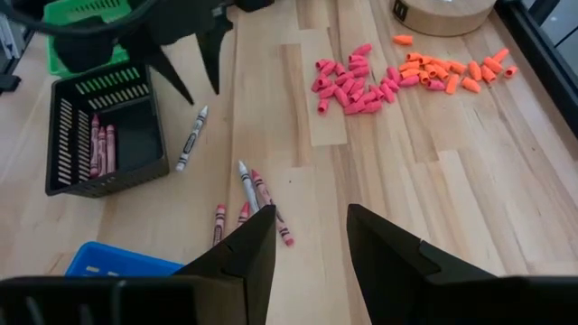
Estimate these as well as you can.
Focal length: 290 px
<question>Nudging the pink crayon at pixel (257,180) sideways with fingers on its left side in the camera's view: toward the gripper or away from the gripper?
Options: toward the gripper | away from the gripper</question>
<answer>toward the gripper</answer>
<question>Someone sees this photo reflected in a mirror. Which half, left or right, should they look at to find the part of the black basket at pixel (111,93)?
Options: right | left</question>
<answer>right</answer>
